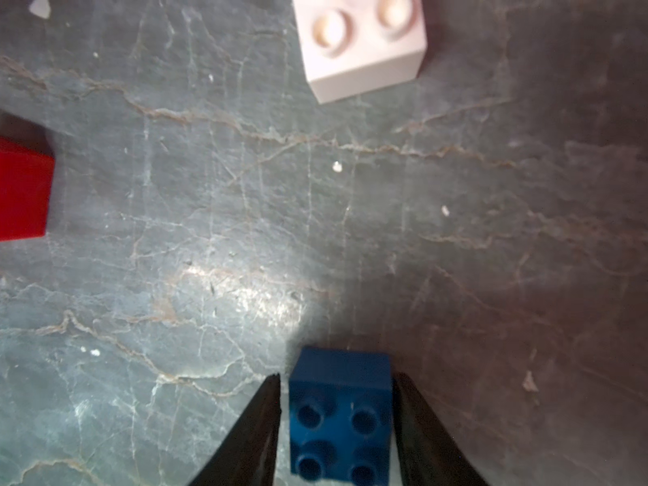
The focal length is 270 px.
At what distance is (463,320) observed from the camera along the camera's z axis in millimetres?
93

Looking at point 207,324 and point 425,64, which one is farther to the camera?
point 207,324

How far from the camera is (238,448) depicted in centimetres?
6.6

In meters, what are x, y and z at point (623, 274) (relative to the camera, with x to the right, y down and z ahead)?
(0.094, 0.009, 0.083)

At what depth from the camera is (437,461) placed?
0.200 feet

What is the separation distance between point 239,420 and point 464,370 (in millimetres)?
75

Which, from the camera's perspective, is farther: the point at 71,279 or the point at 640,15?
the point at 71,279

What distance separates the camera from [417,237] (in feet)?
0.30

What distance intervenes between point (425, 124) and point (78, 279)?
0.15 m

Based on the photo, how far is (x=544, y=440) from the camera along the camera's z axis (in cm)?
9.4

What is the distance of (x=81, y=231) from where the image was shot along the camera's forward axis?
0.12 meters

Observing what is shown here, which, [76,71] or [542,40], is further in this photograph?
[76,71]

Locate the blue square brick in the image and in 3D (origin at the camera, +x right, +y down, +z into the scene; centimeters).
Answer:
(340, 417), at (0.5, 4.9, 8.4)

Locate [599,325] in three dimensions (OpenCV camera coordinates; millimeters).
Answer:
(89, 25, 86)

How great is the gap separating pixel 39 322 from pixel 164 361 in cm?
6.1

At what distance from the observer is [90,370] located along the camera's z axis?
12.4 cm

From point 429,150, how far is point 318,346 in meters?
0.08

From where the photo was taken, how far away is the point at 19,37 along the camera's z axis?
108mm
